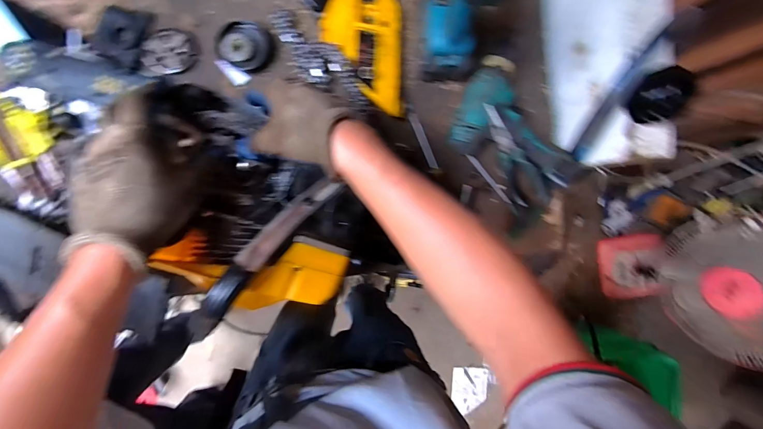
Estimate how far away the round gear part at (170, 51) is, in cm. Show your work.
Edge pixels: (141, 51), (200, 51)
True size ≈ 8.6 cm
Size in pixels = 200 − 141 = 59 px
Focal length ≈ 340 px
Distance = focal length × true size ÷ size in pixels = 340 × 8.6 ÷ 59 = 49.6 cm
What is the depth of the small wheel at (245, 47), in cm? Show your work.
Edge pixels: (215, 47), (275, 47)
True size ≈ 8.8 cm
Size in pixels = 275 − 215 = 60 px
Distance = focal length × true size ÷ size in pixels = 340 × 8.8 ÷ 60 = 49.9 cm
